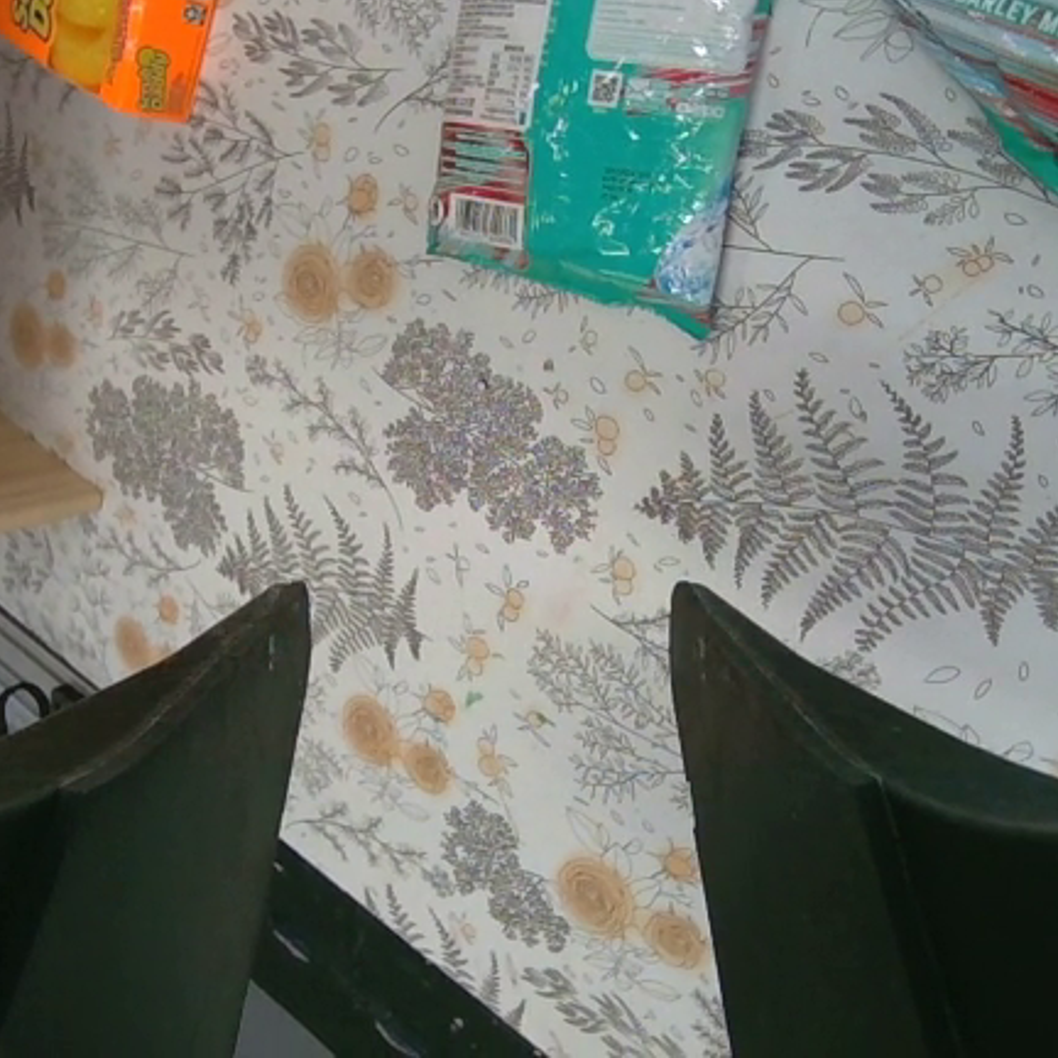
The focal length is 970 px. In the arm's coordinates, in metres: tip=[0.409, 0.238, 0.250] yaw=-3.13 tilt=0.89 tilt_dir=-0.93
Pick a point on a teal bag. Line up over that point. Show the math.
Teal bag: at (606, 52)
Spot straight below the gripper: (888, 430)
Error right in the image ≈ -0.098 m
Error up in the image ≈ 0.131 m
Image right, in the arm's axes = (cos(yaw), sin(yaw)) = (cos(-3.13), sin(-3.13)) = (-1.000, -0.012)
Image up, in the arm's axes = (-sin(yaw), cos(yaw)) = (0.012, -1.000)
Move = error right · image right + error up · image up = -0.098 · (-1.000, -0.012) + 0.131 · (0.012, -1.000) = (0.100, -0.130) m
Target = tip + move = (0.409, 0.238) + (0.100, -0.130) = (0.509, 0.108) m
Distance to move = √(0.100² + (-0.130)²) = 0.164 m
Already lined up (within 0.02 m)? 0.164 ≥ 0.02, so no
